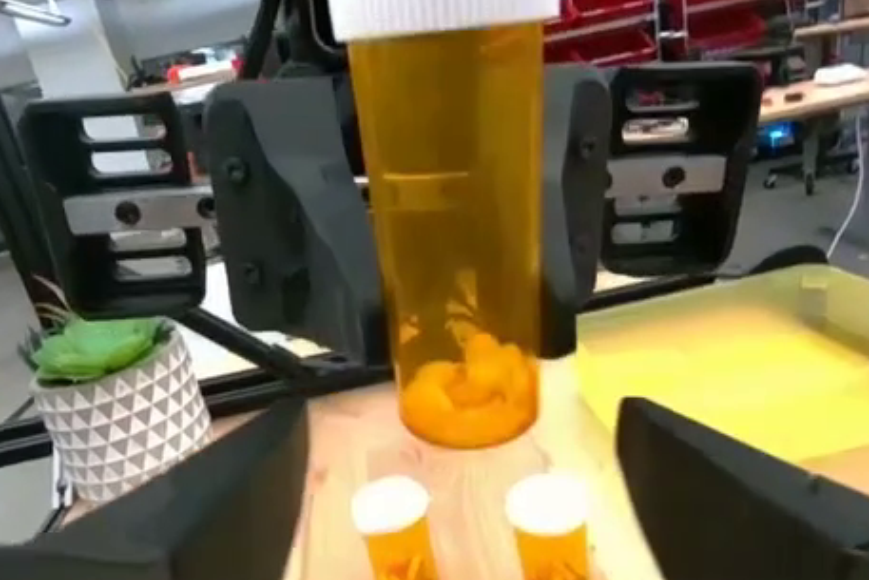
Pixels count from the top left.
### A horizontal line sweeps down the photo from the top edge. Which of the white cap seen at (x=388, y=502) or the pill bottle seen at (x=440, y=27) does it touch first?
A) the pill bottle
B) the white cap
A

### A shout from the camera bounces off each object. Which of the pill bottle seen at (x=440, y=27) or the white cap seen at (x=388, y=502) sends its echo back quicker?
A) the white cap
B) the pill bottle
B

